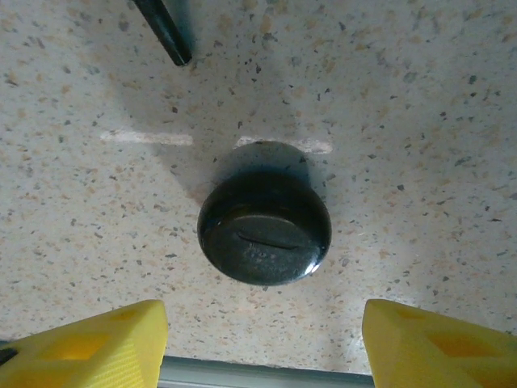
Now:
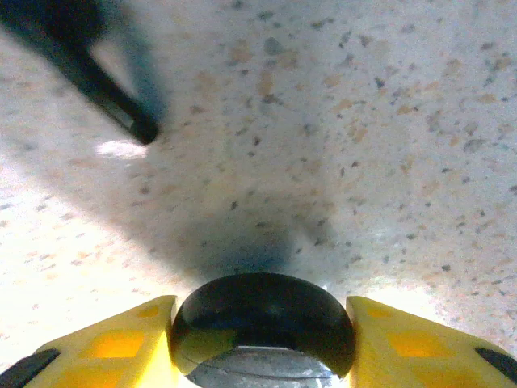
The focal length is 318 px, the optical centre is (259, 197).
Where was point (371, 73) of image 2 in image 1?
[336, 18]
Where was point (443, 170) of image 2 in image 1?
[391, 97]
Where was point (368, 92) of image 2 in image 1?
[335, 33]
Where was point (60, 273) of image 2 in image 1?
[98, 188]
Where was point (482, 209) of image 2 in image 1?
[422, 132]
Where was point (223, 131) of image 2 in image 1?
[235, 61]
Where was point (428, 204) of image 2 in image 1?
[382, 127]
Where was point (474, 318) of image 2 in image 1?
[427, 240]
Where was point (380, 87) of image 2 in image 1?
[342, 29]
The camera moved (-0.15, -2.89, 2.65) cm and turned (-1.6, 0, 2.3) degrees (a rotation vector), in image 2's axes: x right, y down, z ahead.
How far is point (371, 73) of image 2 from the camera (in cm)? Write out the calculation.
Same point in image 1: (336, 18)
Lens distortion: small
With the camera's turn undone = (336, 18) rotated by (1.6, 0, -2.3) degrees = (330, 3)
Shift in y = 3 - 73 = -70 px
Pixels from centre = 3 - 197 = -194 px
Depth = (focal length × move down - pixels from centre × move ahead) / shift = (318 × (-2.89) - (-194) × 2.65) / (-70) = (-919.02 - (-514.1)) / (-70) = -404.92 / (-70) = 5.8 cm
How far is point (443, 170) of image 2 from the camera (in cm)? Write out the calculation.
Same point in image 1: (391, 97)
Lens distortion: small
With the camera's turn undone = (391, 97) rotated by (1.6, 0, -2.3) degrees = (388, 82)
Shift in y = 82 - 170 = -88 px
Pixels from centre = 82 - 197 = -115 px
Depth = (focal length × move down - pixels from centre × move ahead) / shift = (318 × (-2.89) - (-115) × 2.65) / (-88) = (-919.02 - (-304.75)) / (-88) = -614.27 / (-88) = 7.0 cm
